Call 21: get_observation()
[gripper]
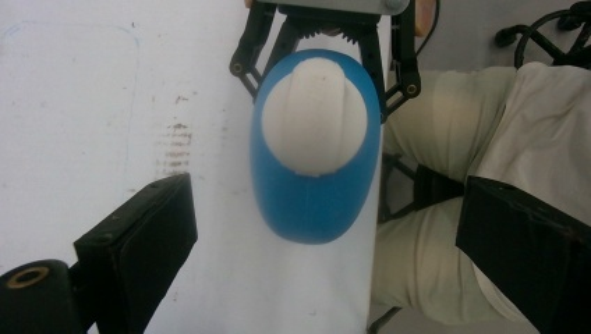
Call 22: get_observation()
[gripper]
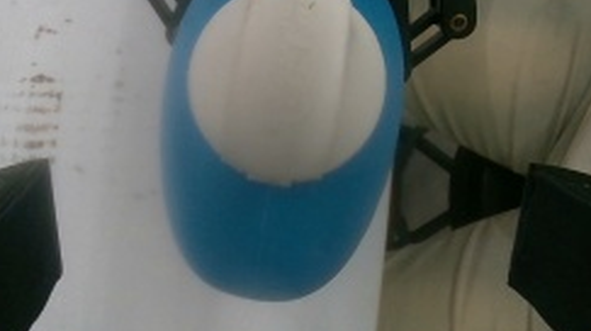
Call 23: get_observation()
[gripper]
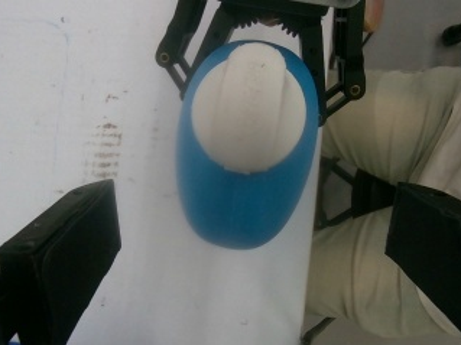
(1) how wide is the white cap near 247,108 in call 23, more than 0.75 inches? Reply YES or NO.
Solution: YES
